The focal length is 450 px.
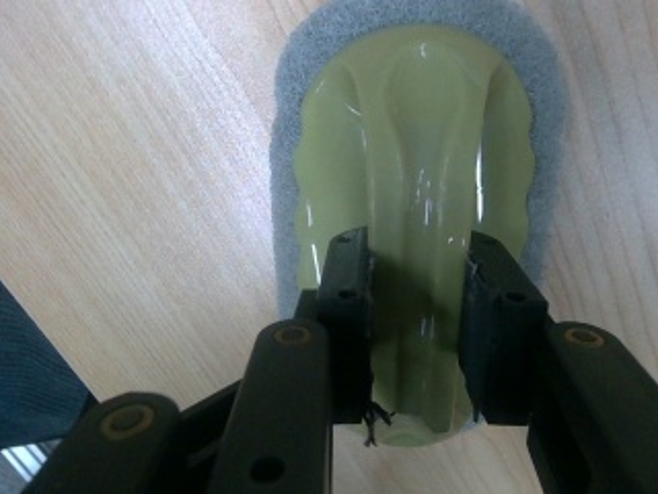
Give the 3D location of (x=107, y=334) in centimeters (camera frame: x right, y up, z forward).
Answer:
(-8.3, -3.3, 17.5)

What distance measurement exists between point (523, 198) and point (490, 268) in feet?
0.123

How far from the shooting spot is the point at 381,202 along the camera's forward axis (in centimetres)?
9.1

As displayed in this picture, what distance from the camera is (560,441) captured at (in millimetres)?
65

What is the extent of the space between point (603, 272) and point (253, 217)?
0.120 metres

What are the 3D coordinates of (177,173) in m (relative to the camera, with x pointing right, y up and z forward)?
(-0.049, 0.024, 0.152)

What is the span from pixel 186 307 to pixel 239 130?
0.222ft

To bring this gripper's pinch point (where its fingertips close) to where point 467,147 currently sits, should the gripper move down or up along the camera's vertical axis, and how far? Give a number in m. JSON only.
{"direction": "up", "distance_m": 0.027}

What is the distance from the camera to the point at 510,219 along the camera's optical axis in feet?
0.365

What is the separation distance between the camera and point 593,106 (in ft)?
0.421

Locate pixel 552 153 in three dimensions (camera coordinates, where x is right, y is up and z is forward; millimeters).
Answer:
(70, 29, 134)

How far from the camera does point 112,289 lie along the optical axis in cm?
16.9

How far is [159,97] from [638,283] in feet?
0.555

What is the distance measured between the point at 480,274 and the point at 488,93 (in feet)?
0.133

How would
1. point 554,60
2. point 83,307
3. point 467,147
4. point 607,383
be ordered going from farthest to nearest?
point 83,307 > point 554,60 > point 467,147 > point 607,383

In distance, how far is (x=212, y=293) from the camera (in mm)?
164

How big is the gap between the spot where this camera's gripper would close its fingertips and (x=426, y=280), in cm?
2.0

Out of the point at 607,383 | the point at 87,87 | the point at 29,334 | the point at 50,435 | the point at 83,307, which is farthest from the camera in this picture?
the point at 50,435

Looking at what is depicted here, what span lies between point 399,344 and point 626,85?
10.5 cm

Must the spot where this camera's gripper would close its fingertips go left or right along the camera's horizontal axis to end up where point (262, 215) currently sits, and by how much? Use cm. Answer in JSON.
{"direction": "left", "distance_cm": 4.1}

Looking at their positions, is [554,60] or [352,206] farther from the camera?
[554,60]

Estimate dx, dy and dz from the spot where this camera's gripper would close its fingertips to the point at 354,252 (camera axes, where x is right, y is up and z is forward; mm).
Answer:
(-13, 5, -20)

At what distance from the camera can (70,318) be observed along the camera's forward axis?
17.5 centimetres

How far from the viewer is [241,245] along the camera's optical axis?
157 mm

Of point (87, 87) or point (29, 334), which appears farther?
point (29, 334)

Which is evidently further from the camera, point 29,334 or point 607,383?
point 29,334

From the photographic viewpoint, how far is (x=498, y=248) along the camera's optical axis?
3.62 inches
